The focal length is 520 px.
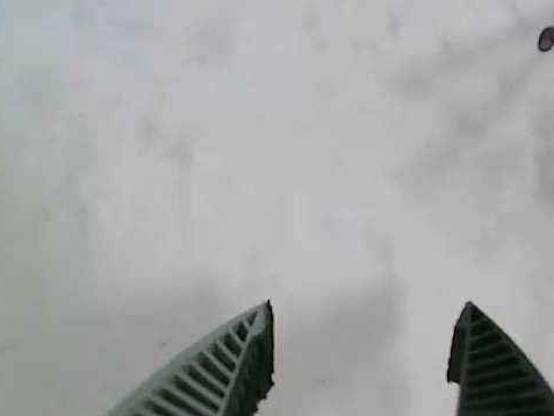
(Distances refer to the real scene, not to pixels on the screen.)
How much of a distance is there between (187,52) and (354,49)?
0.054 metres

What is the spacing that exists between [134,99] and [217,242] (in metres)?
0.055

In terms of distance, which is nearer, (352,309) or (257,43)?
(352,309)

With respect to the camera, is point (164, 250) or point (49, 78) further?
point (49, 78)

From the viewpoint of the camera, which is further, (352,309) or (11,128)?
(11,128)

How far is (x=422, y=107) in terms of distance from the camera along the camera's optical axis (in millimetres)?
157

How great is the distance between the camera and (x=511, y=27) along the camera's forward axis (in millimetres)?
160

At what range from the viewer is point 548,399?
3.52 inches

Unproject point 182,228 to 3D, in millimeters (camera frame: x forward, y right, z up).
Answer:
(157, -28, -6)

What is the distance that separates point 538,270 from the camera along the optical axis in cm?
14.0

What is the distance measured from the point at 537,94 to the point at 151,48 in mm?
121

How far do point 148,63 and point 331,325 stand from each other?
0.333 feet

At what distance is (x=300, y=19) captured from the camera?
17.0cm

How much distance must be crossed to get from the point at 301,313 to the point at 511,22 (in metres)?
0.109

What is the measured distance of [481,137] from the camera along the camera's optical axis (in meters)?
0.152

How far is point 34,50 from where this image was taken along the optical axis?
0.180 metres

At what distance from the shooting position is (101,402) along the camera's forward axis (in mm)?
146

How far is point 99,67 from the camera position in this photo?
0.575ft

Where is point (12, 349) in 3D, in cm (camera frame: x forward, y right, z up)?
(15.4, -7.6, -4.1)

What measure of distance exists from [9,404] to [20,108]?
91 millimetres

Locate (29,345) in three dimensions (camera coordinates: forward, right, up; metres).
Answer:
(0.154, -0.071, -0.039)
